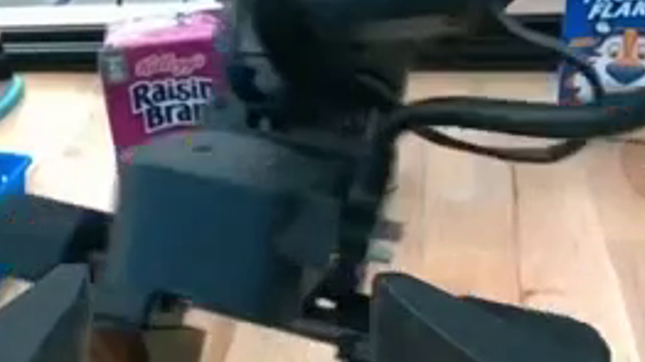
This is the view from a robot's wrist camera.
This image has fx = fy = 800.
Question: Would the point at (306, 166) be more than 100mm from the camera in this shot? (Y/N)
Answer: Y.

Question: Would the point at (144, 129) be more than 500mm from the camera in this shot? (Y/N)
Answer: N.

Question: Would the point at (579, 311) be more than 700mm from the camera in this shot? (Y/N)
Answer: N.

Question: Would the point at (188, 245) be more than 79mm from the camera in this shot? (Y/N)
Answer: Y.

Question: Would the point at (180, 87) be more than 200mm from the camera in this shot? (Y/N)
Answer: Y.

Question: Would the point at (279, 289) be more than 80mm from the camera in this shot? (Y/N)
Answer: Y.

